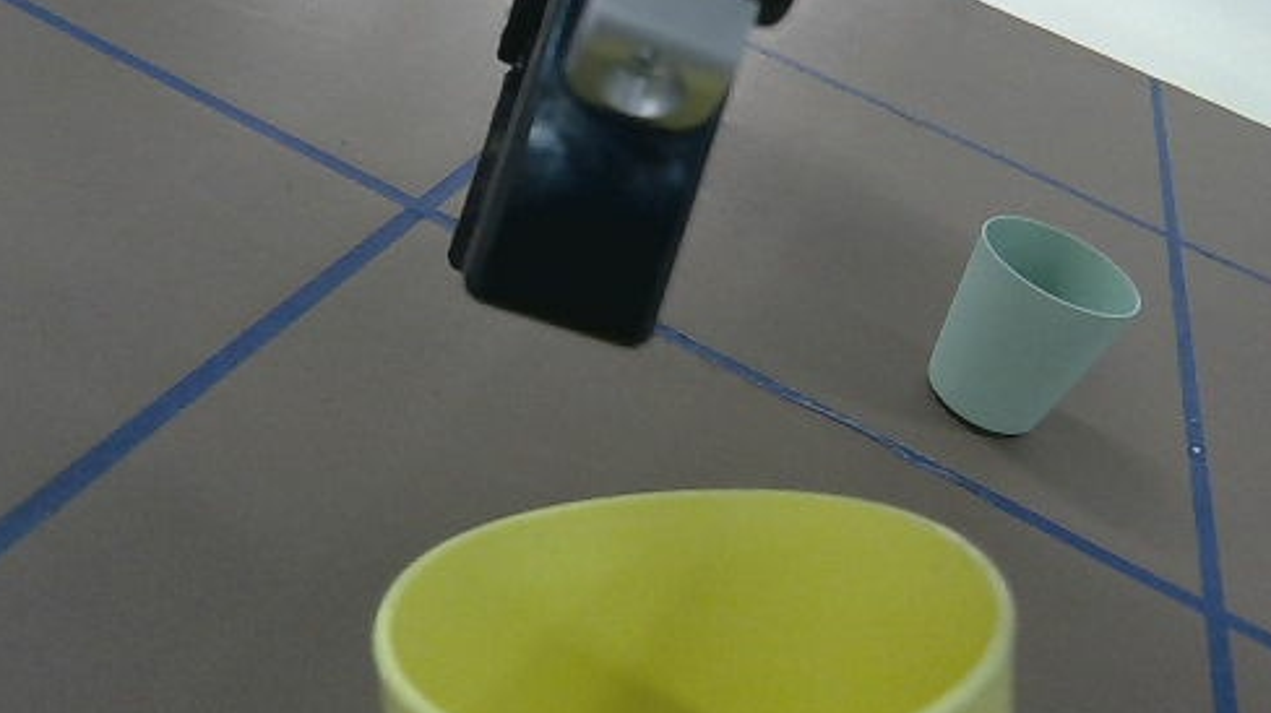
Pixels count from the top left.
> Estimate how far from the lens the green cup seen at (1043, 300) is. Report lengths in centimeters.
That's 53.4 centimeters.
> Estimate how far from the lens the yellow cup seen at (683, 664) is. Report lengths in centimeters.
That's 16.7 centimeters.
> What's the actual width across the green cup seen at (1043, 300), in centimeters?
Looks like 6.7 centimeters.
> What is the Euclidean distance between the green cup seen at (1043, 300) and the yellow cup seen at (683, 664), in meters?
Around 0.411 meters, point to point.
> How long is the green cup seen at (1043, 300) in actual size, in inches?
Around 4.1 inches, longest side.
